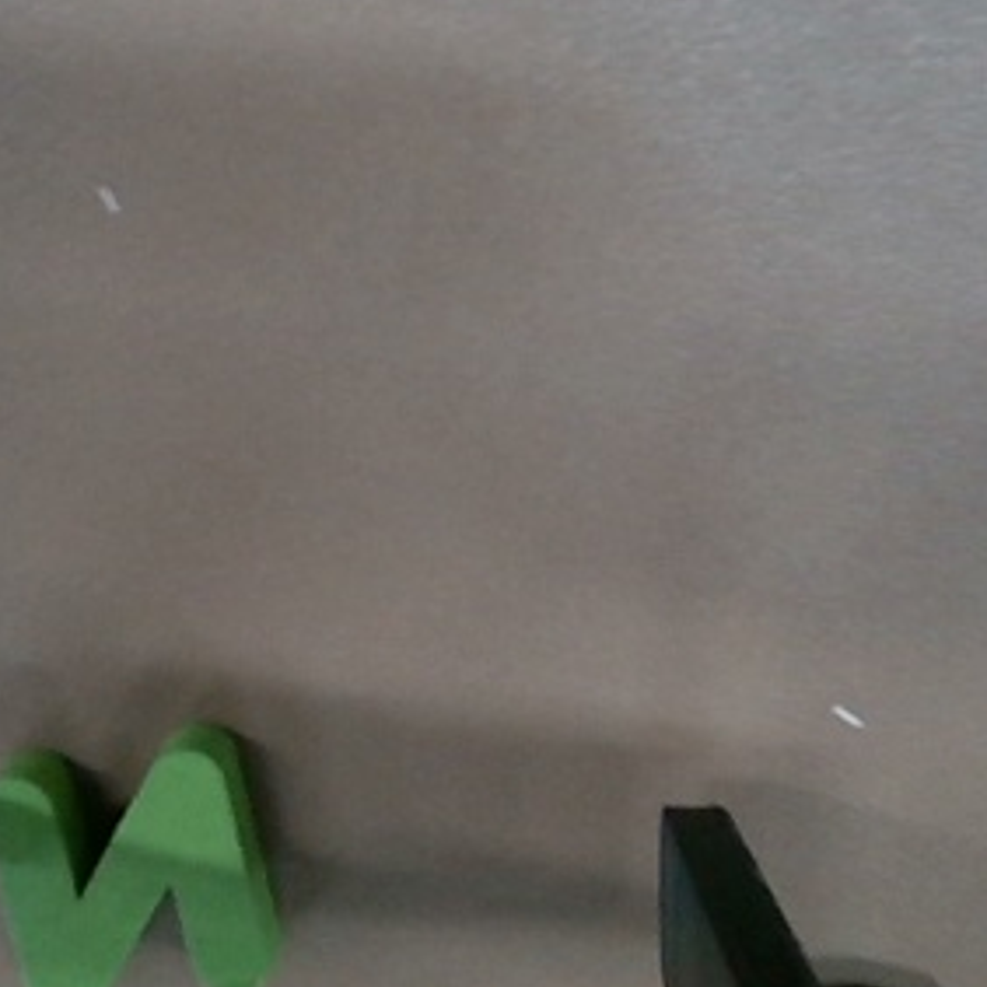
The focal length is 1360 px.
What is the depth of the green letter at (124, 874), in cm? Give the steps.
Real size ≈ 3.1 cm
Edge pixels: (0, 894), (259, 853)
Size in the image = sqrt((259 - 0)^2 + (894 - 853)^2) = 262 px
Distance = focal length * real size / size in the image = 1360 * 3.1 / 262 = 16.1 cm
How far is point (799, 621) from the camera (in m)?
0.15
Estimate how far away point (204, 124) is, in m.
0.15
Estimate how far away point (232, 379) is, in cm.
15.2
